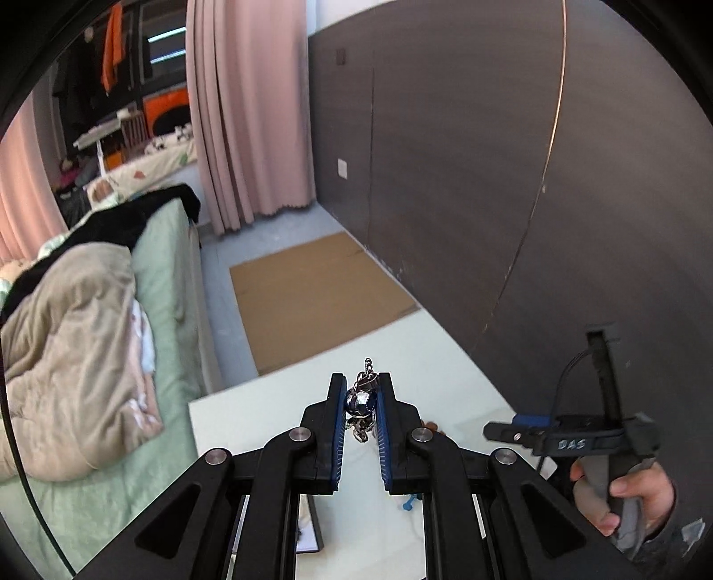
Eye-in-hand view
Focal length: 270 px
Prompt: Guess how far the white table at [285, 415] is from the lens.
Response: 36.4 cm

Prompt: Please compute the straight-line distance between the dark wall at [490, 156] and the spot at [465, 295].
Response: 45.9 cm

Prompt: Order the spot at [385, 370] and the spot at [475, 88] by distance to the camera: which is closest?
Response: The spot at [385, 370]

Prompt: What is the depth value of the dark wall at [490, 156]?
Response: 56.7 cm

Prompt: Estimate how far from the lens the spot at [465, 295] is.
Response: 86.8 cm

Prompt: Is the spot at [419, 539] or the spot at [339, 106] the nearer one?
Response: The spot at [419, 539]

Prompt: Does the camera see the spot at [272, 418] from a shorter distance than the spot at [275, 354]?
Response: Yes

